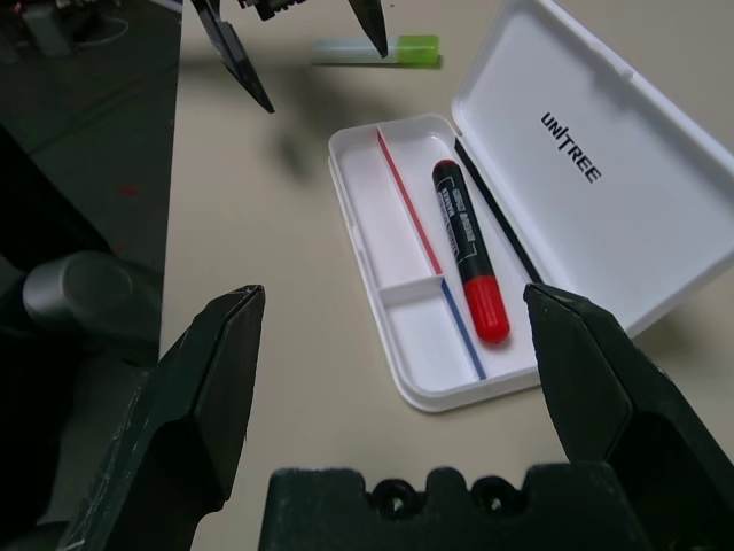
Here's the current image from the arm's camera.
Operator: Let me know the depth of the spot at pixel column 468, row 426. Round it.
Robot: The camera is 20 centimetres from the spot at pixel column 468, row 426.
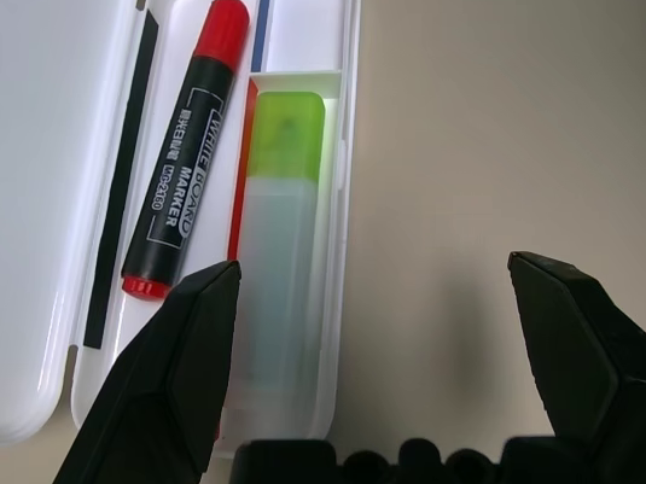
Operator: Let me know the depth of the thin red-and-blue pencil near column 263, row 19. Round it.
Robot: The camera is 20 centimetres from the thin red-and-blue pencil near column 263, row 19.
